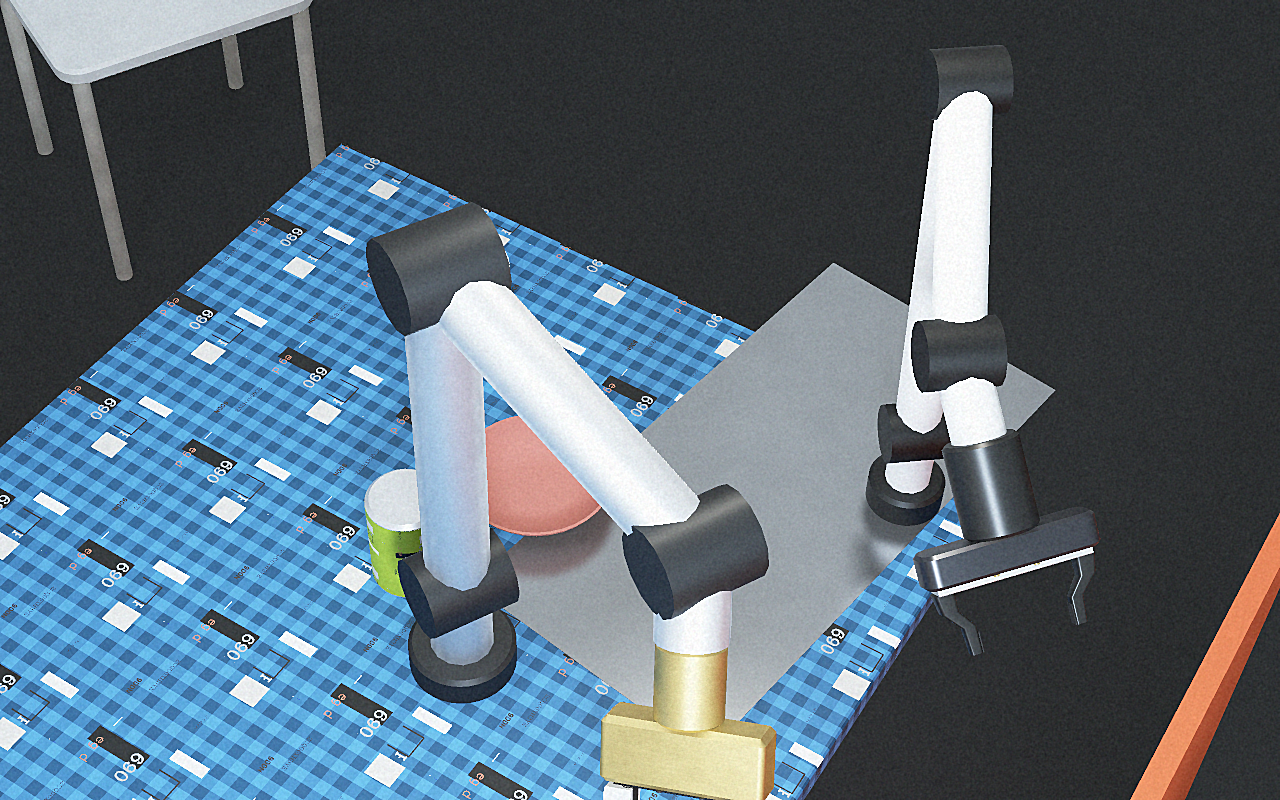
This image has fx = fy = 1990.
Out of the surface at [963, 605] and the surface at [538, 412], closest to the camera is the surface at [538, 412].
Relative to the camera, the surface at [892, 353] sits at a depth of 7.0 feet.
The estimated distance from the surface at [1084, 558] to the surface at [540, 530] is 1.9 feet.
Of the surface at [967, 496] and the surface at [540, 530], the one sitting further away is the surface at [540, 530].
The real-world distance between the surface at [963, 605] and the surface at [907, 77] is approximately 4.2 feet.
Relative to the camera, the surface at [907, 77] sits at a depth of 12.7 feet.
From where the picture was taken, the surface at [1084, 558] is about 5.2 feet away.
